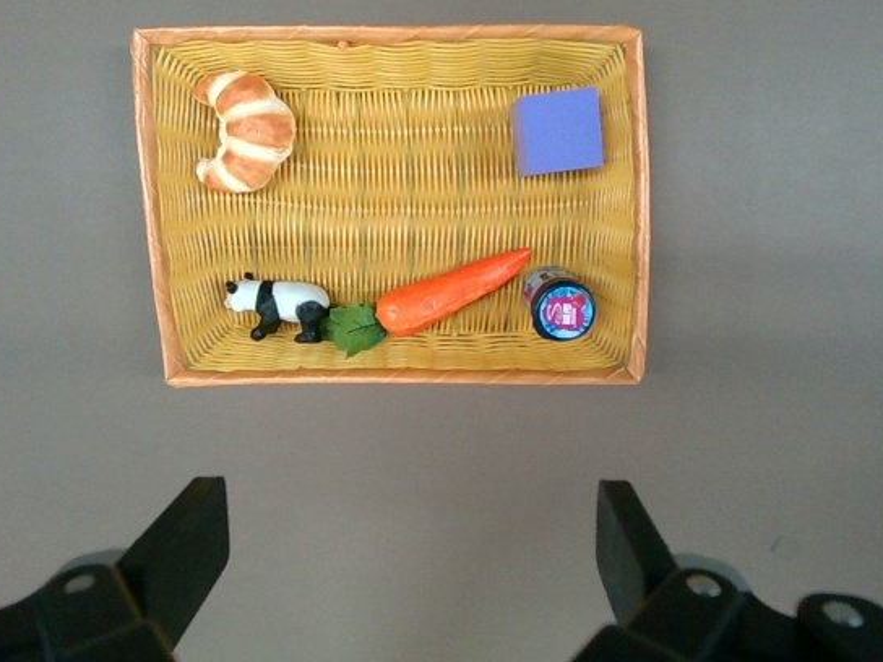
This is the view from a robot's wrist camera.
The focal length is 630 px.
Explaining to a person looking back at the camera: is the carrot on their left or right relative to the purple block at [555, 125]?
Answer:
Right
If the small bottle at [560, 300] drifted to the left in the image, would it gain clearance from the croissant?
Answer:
No
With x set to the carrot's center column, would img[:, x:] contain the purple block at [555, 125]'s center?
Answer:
Yes
